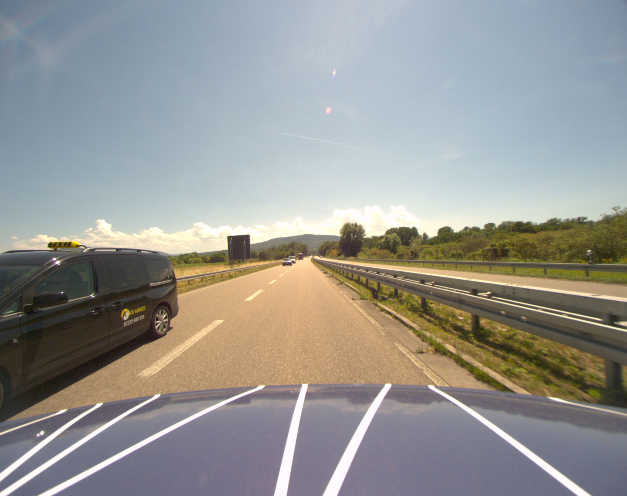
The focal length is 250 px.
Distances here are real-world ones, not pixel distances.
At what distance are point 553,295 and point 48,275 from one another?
43.1ft

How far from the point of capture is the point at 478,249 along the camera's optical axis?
42639mm

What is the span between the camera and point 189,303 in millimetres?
9621

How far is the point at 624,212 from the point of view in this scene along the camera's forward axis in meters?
20.9

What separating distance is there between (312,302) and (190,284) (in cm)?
1243

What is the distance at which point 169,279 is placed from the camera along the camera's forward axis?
18.1 feet

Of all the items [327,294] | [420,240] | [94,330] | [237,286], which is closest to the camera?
[94,330]

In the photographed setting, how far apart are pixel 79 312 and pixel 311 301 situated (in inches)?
271

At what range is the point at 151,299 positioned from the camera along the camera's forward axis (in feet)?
15.4

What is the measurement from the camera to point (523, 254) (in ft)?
91.3

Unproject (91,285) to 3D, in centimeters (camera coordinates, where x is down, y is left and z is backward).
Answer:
(56, 333, -353)

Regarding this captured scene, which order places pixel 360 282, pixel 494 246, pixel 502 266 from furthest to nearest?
pixel 494 246 → pixel 502 266 → pixel 360 282

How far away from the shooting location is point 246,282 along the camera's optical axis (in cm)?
1791

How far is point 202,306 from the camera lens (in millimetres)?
8776

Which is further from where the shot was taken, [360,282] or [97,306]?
[360,282]

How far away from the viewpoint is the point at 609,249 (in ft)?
71.2

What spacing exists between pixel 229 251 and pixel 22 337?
34.1m

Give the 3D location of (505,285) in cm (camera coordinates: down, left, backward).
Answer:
(174, -883, -1160)

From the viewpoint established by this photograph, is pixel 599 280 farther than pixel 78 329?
Yes

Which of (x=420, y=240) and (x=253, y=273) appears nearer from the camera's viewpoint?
(x=253, y=273)

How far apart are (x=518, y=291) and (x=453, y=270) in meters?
12.0

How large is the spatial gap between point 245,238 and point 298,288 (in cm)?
2398

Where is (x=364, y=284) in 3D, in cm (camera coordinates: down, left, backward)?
(196, -269, -1313)
